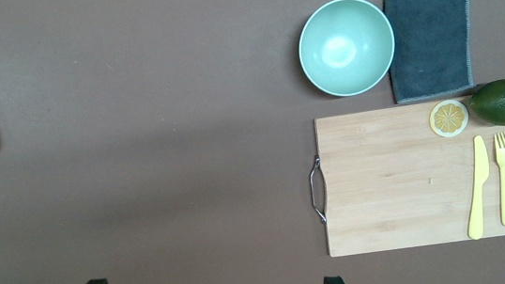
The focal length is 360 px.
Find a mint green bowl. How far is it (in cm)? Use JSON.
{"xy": [346, 39], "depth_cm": 54.2}
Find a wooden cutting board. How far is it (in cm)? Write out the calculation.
Location: (399, 180)
Edge pixels: (418, 105), (435, 244)
Size in the image = sqrt((435 - 418)^2 + (244 - 105)^2) = 140 px
Physical size ≈ 23.6 cm
Depth = focal length * physical size / size in the image = 360 * 23.6 / 140 = 60.7 cm
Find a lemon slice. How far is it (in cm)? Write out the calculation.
Location: (449, 118)
Edge pixels: (430, 118), (467, 118)
Size in the image = 467 - 430 = 37 px
Physical size ≈ 5.8 cm
Depth = focal length * physical size / size in the image = 360 * 5.8 / 37 = 56.4 cm
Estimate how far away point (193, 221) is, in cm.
61.6
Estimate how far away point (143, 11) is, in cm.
55.3
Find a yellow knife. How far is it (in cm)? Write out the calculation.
Location: (482, 165)
Edge pixels: (476, 239), (482, 139)
Size in the image = sqrt((482 - 476)^2 + (239 - 139)^2) = 100 px
Physical size ≈ 16.6 cm
Depth = focal length * physical size / size in the image = 360 * 16.6 / 100 = 59.8 cm
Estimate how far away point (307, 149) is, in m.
0.588
